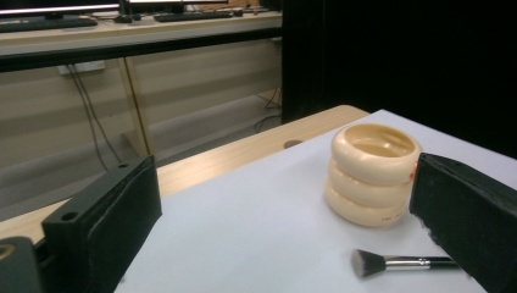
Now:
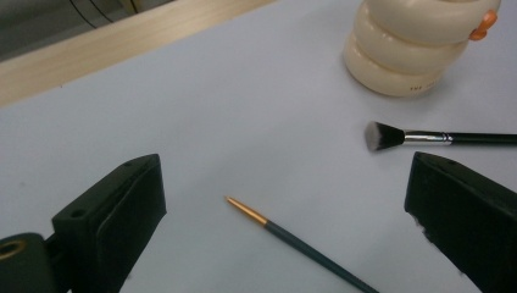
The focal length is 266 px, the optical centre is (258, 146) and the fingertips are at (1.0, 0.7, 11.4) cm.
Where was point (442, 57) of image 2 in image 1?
[399, 193]
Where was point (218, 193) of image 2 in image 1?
out of view
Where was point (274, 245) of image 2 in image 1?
out of view
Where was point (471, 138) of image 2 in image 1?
[446, 261]
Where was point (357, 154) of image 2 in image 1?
[347, 280]
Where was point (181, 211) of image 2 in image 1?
out of view
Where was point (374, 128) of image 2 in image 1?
[358, 255]
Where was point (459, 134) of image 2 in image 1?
[434, 259]
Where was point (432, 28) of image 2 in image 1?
[382, 174]
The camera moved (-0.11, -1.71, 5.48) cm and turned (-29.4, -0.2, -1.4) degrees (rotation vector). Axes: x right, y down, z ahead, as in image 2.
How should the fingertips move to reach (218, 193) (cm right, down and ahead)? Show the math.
Same point in image 1: out of view, so can't triangulate
Depth by eye ≈ 21.8 cm
Right of the camera = (x - centre x) · depth / focal length = (218 - 258) · 21.8 / 266 = -3.3 cm
Down from the camera = (y - centre y) · depth / focal length = (193 - 146) · 21.8 / 266 = 3.9 cm
Offset = (right, down, depth) - fingertips = (-3.3, 3.9, 21.8) - (1.0, 0.7, 11.4) = (-4.3, 3.2, 10.4) cm
Between the fingers? no
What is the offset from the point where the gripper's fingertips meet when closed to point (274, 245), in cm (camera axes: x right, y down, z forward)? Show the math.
Same point in image 1: out of view, so can't triangulate
Depth by eye ≈ 20.0 cm
Right of the camera = (x - centre x) · depth / focal length = (274 - 258) · 20.0 / 266 = 1.2 cm
Down from the camera = (y - centre y) · depth / focal length = (245 - 146) · 20.0 / 266 = 7.4 cm
Offset = (right, down, depth) - fingertips = (1.2, 7.4, 20.0) - (1.0, 0.7, 11.4) = (0.2, 6.7, 8.6) cm
Between the fingers? no
